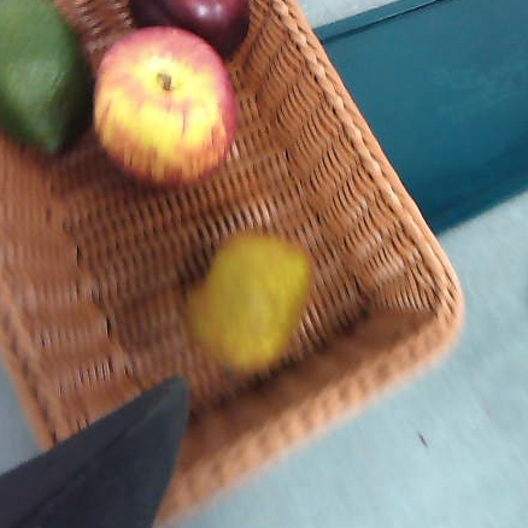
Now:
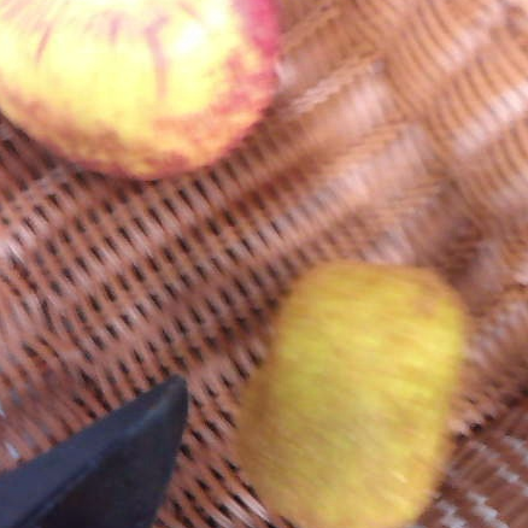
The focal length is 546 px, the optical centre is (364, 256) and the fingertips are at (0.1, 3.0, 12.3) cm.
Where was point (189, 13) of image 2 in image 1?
[200, 105]
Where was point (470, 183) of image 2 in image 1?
[330, 214]
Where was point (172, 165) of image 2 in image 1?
[175, 176]
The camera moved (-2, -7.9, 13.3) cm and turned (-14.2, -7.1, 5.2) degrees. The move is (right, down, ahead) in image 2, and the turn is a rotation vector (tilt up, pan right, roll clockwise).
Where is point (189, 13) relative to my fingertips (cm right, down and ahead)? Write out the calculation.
Same point in image 1: (200, 105)
Lens distortion: small
Corrected for the turn = (200, 105) rotated by (14.2, 7.1, -5.2) degrees = (239, -33)
Shift in x = 239 - 189 = 50 px
Pixels from centre = 239 - 364 = -125 px
Depth = (focal length · move right - pixels from centre · move ahead) / shift = (546 · (-2) - (-125) · 13.3) / 50 = (-1092 - (-1662.5)) / 50 = 570.5 / 50 = 11.4 cm
Right of the camera = (x - centre x) · depth / focal length = (189 - 364) · 11.4 / 546 = -3.7 cm
Down from the camera = (y - centre y) · depth / focal length = (13 - 256) · 11.4 / 546 = -5.1 cm
From the fingertips = (right, down, depth) - fingertips = (-3.7, -5.1, 11.4) - (0.1, 3.0, 12.3) = (-3.8, -8.1, -0.9) cm
Between the fingers? no
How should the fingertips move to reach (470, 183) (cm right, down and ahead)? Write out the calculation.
Same point in image 1: (330, 214)
Lens distortion: small
Corrected for the turn = (330, 214) rotated by (14.2, 7.1, -5.2) degrees = (388, 73)
Shift in y = 73 - 183 = -110 px
Pixels from centre = 73 - 256 = -183 px
Depth = (focal length · move down - pixels from centre · move ahead) / shift = (546 · (-7.9) - (-183) · 13.3) / (-110) = (-4313.4 - (-2433.9)) / (-110) = -1879.5 / (-110) = 17.1 cm
Right of the camera = (x - centre x) · depth / focal length = (470 - 364) · 17.1 / 546 = 3.3 cm
Down from the camera = (y - centre y) · depth / focal length = (183 - 256) · 17.1 / 546 = -2.3 cm
From the fingertips = (right, down, depth) - fingertips = (3.3, -2.3, 17.1) - (0.1, 3.0, 12.3) = (3.2, -5.3, 4.8) cm
Between the fingers? no
